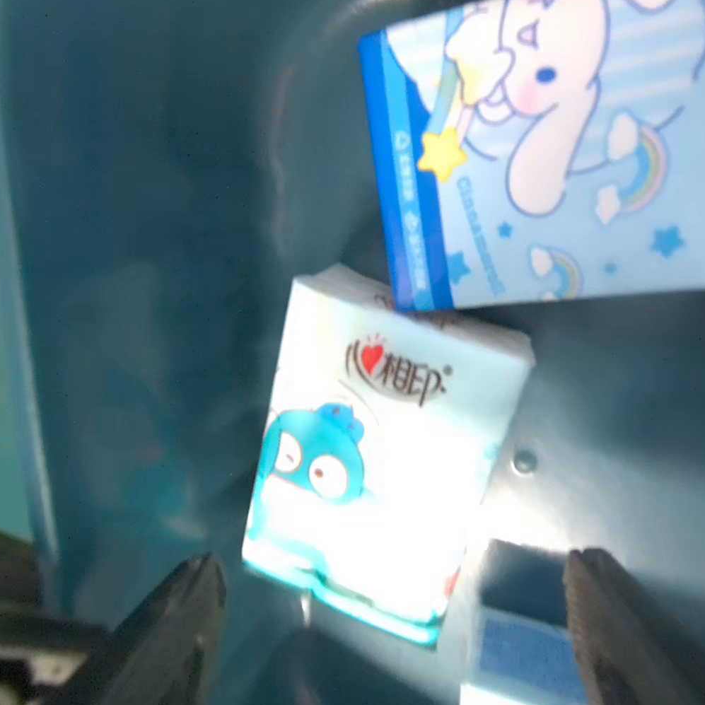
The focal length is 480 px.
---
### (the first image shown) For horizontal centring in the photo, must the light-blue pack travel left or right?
left

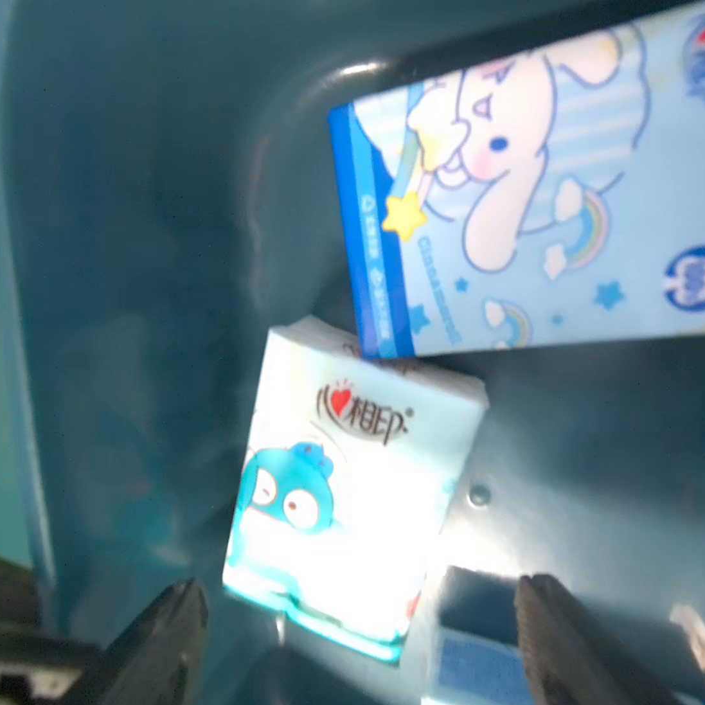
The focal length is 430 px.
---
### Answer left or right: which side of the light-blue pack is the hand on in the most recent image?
left

